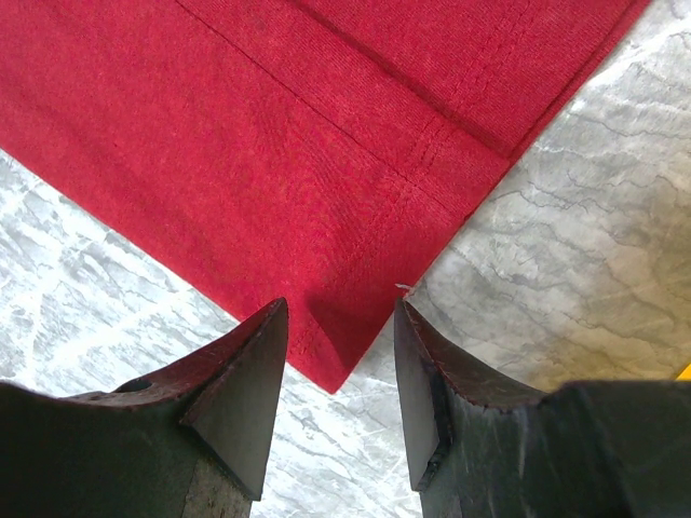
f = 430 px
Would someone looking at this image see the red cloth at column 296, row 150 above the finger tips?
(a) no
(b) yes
b
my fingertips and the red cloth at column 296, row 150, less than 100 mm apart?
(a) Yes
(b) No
a
